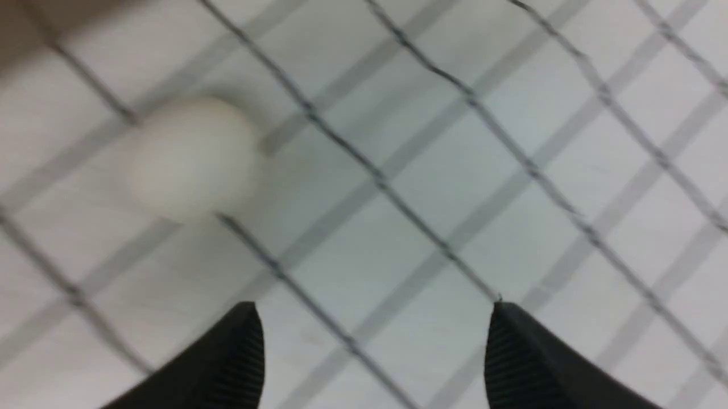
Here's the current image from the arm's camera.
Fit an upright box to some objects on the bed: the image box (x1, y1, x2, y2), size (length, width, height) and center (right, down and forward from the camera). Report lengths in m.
- white ball: [127, 97, 263, 222]; [0.042, 0.034, 0.033]; [-0.050, -0.013, 0.163] m

